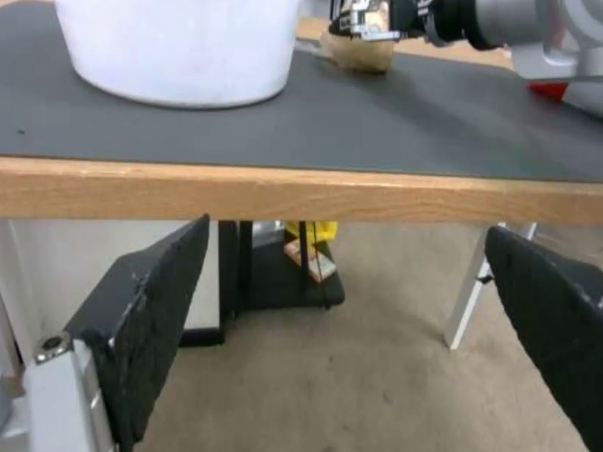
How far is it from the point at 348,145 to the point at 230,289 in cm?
101.0

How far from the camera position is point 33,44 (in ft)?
1.243

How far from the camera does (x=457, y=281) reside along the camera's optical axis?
1574mm

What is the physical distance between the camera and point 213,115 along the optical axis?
309 mm

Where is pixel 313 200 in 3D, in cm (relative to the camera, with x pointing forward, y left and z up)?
(26.6, -0.9, 1.4)

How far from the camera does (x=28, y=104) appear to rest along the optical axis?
0.280m

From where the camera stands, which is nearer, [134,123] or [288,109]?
[134,123]

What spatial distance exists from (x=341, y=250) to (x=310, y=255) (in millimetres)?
275

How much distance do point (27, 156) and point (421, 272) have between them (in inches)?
60.45

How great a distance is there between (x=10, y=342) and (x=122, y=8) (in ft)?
3.301

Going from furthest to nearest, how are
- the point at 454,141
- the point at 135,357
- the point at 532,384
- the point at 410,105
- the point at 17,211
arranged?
the point at 532,384
the point at 410,105
the point at 454,141
the point at 17,211
the point at 135,357

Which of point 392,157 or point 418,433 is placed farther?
point 418,433

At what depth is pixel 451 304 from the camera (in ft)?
4.764

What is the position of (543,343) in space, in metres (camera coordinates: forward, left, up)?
(0.099, -0.069, -0.025)

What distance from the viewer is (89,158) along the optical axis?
0.240 metres

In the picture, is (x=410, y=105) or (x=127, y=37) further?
(x=410, y=105)

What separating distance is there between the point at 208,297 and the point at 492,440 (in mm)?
900

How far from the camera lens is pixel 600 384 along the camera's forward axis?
0.081 meters

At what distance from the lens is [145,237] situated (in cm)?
98.8

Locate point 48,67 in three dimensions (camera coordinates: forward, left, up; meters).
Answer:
(0.340, 0.229, 0.108)

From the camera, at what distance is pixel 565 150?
0.358 meters

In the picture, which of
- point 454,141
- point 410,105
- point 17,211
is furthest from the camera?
point 410,105

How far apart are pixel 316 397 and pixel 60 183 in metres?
0.940
